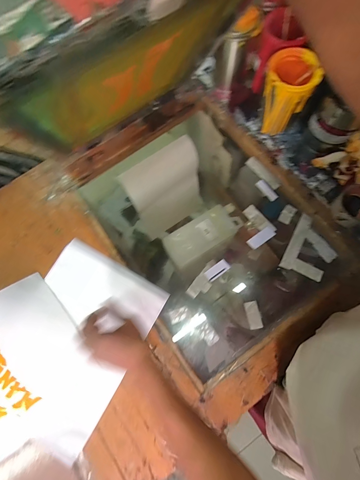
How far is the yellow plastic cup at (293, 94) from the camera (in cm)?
59.4
